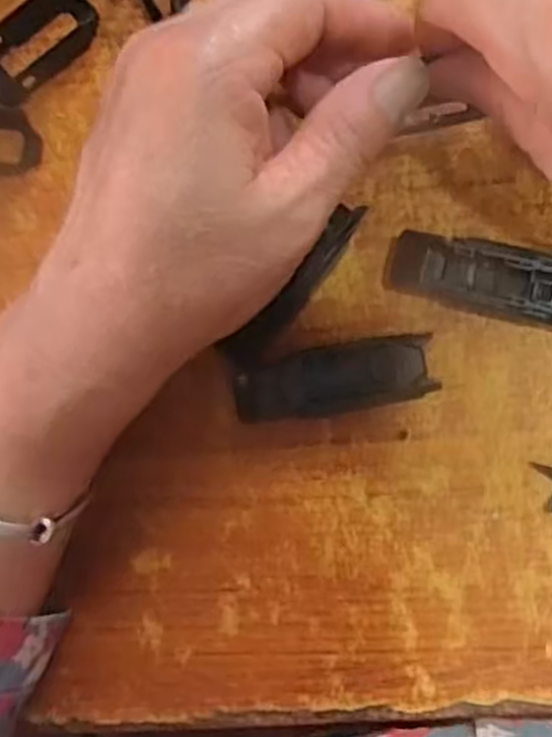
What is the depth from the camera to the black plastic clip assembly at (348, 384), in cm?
26.8
